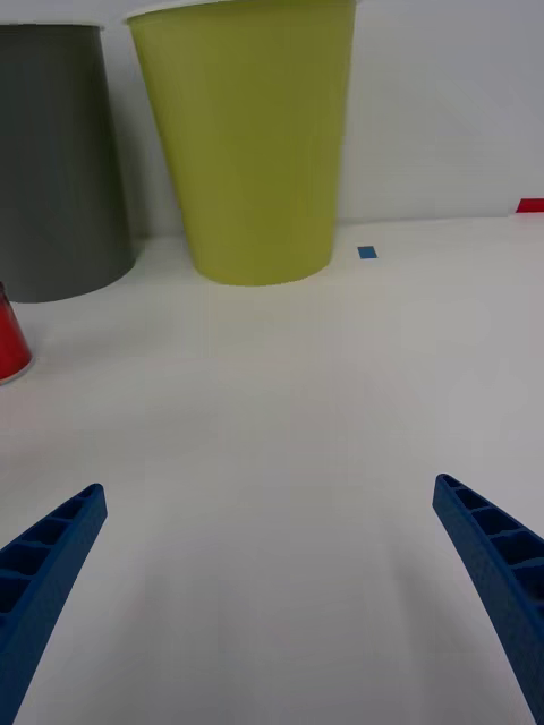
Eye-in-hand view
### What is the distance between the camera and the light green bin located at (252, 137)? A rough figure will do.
14 inches

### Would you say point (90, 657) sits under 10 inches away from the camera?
Yes

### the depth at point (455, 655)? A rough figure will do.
7 inches

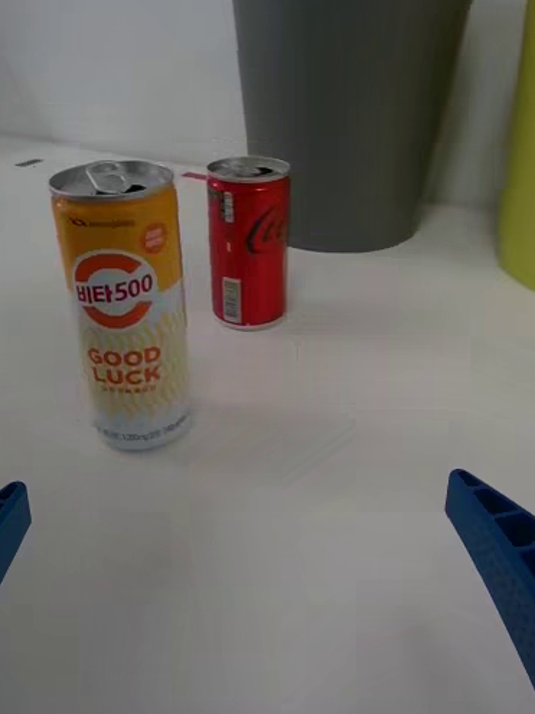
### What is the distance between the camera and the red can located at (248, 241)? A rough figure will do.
14 inches

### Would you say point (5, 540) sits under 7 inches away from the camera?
Yes

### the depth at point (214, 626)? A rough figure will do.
8 inches

